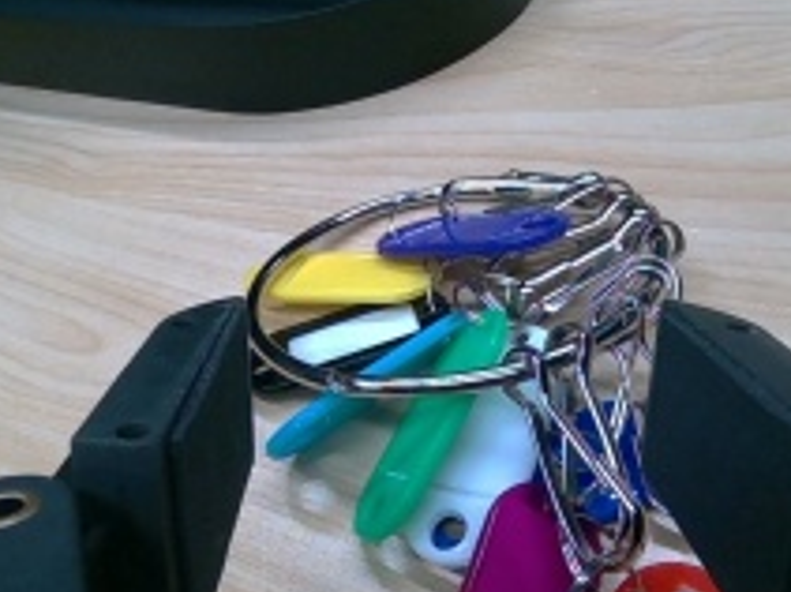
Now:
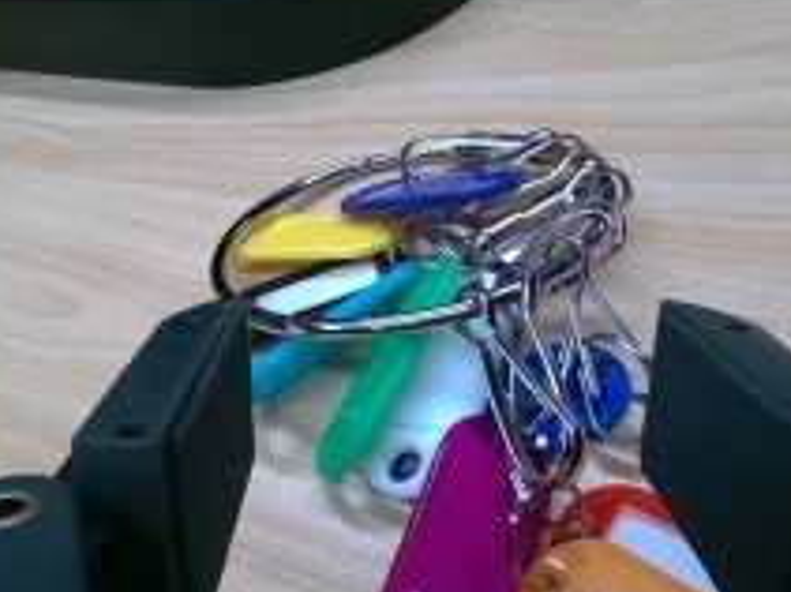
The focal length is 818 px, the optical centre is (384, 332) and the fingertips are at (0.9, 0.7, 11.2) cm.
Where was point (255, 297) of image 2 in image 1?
[289, 339]
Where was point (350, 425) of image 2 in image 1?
[392, 487]
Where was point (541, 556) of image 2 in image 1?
out of view
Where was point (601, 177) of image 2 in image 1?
[653, 229]
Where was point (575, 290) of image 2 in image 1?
[628, 350]
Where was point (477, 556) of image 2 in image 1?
out of view
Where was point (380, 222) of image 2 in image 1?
[419, 266]
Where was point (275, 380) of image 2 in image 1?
[312, 432]
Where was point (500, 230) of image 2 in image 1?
[545, 281]
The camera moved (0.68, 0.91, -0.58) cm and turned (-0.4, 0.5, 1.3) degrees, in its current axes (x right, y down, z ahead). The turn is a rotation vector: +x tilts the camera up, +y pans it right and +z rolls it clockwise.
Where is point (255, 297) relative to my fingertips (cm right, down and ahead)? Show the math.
Match in image 1: (289, 339)
Lens distortion: small
Without the rotation = (289, 339) rotated by (0.4, -0.5, -1.3) degrees = (282, 336)
Parallax in y = 336 − 297 = 39 px
Pixels from centre = 336 − 332 = 4 px
Depth = (focal length × move down − pixels from centre × move ahead) ÷ parallax = (818 × 0.91 − 4 × (-0.58)) ÷ 39 = (744.38 − (-2.32)) ÷ 39 = 746.7 ÷ 39 = 19.1 cm
Right of the camera = (x − centre x) × depth ÷ focal length = (255 − 384) × 19.1 ÷ 818 = -3.0 cm
Down from the camera = (y − centre y) × depth ÷ focal length = (297 − 332) × 19.1 ÷ 818 = -0.8 cm
Offset = (right, down, depth) − fingertips = (-3.0, -0.8, 19.1) − (0.9, 0.7, 11.2) = (-3.9, -1.5, 7.9) cm
Between the fingers? no
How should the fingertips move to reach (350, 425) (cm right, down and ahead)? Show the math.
Match in image 1: (392, 487)
Lens distortion: small
Without the rotation = (392, 487) rotated by (0.4, -0.5, -1.3) degrees = (388, 481)
Parallax in y = 481 − 425 = 56 px
Pixels from centre = 481 − 332 = 149 px
Depth = (focal length × move down − pixels from centre × move ahead) ÷ parallax = (818 × 0.91 − 149 × (-0.58)) ÷ 56 = (744.38 − (-86.42)) ÷ 56 = 830.8 ÷ 56 = 14.8 cm
Right of the camera = (x − centre x) × depth ÷ focal length = (350 − 384) × 14.8 ÷ 818 = -0.6 cm
Down from the camera = (y − centre y) × depth ÷ focal length = (425 − 332) × 14.8 ÷ 818 = 1.7 cm
Offset = (right, down, depth) − fingertips = (-0.6, 1.7, 14.8) − (0.9, 0.7, 11.2) = (-1.5, 1.0, 3.6) cm
Between the fingers? no
